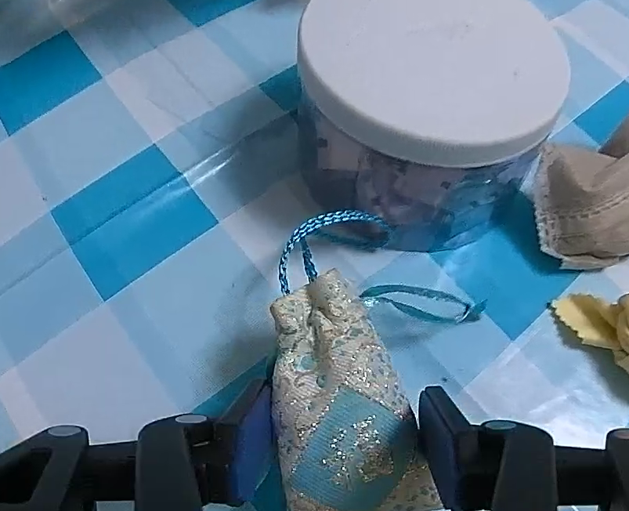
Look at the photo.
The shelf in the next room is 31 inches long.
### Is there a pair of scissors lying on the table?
No, there isn't.

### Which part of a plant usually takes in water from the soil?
The roots

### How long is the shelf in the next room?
The shelf in the next room is 31 inches long.

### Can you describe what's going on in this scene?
A black two-fingered gripper is positioned around a small patterned drawstring pouch on a blue and white checked tablecloth. Behind the pouch stands a round see-through jar with a lid. Some beige fabric and a yellowish object peek in from the right.

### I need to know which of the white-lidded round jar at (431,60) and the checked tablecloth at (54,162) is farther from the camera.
The checked tablecloth

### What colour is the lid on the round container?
White

